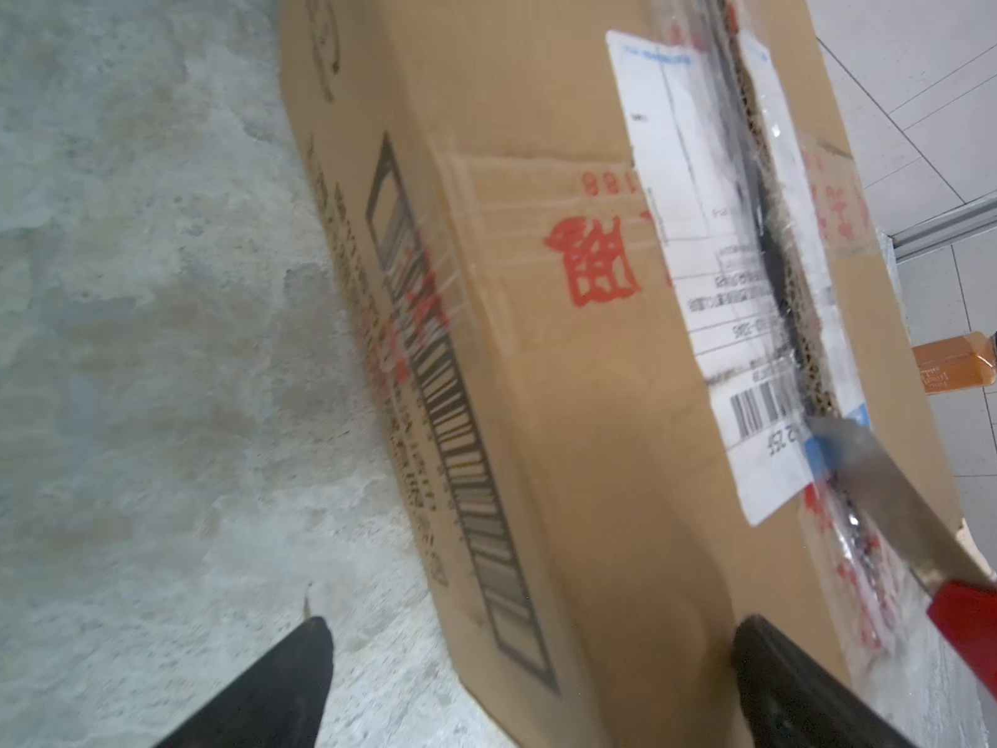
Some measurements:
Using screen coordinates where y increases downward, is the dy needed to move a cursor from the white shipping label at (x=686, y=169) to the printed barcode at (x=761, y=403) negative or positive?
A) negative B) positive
B) positive
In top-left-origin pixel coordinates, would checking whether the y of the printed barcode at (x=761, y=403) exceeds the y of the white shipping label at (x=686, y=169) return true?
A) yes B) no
A) yes
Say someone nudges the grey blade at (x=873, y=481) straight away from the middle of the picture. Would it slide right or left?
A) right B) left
A) right
